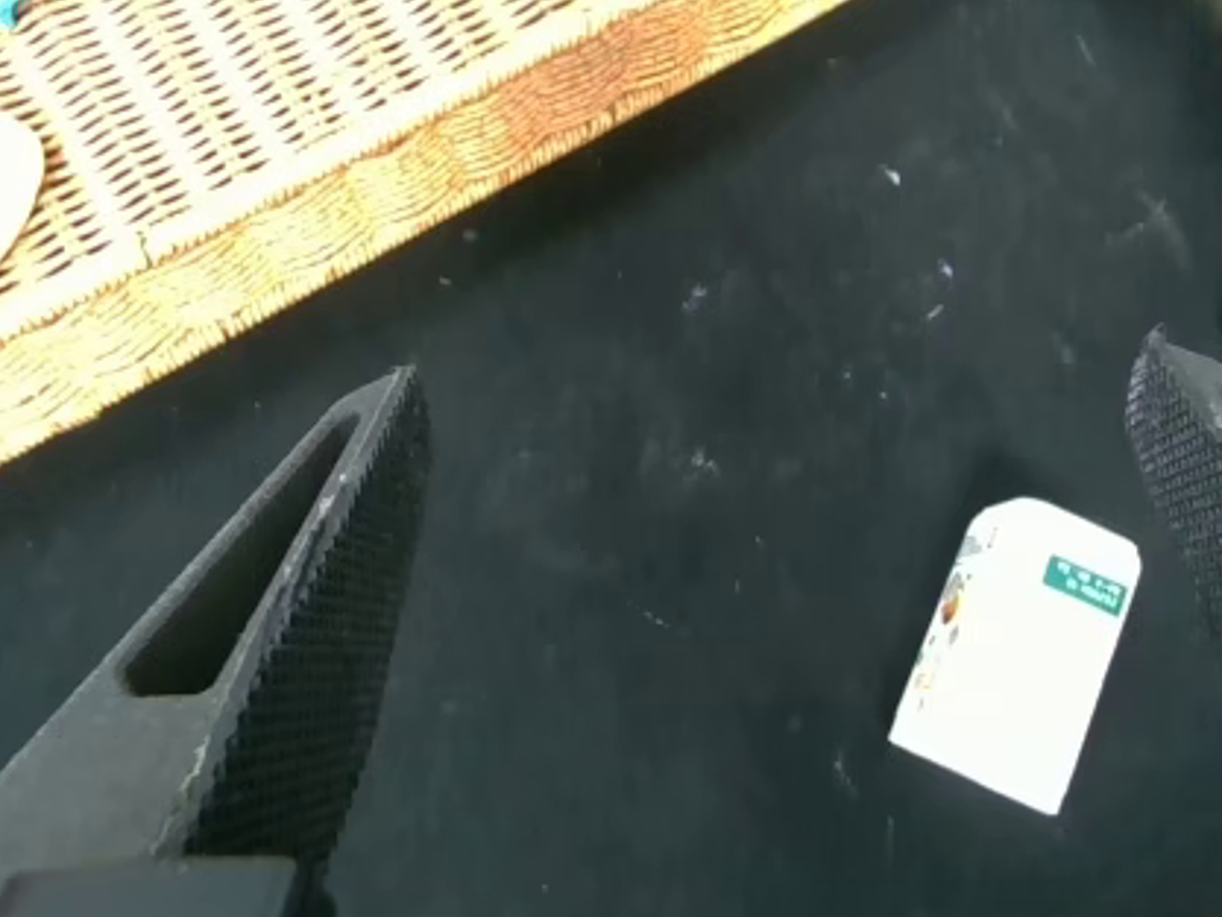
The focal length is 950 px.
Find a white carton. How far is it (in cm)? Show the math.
Position in the image: (997, 704)
Edges: (971, 779), (1070, 515)
Span in pixels = sqrt((1070 - 971)^2 + (779 - 515)^2) = 282 px
True span: about 7.8 cm
Depth = focal length * true span / span in pixels = 950 * 7.8 / 282 = 26.3 cm
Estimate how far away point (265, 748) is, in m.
0.076
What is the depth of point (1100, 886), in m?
0.286
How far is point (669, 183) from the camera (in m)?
0.324
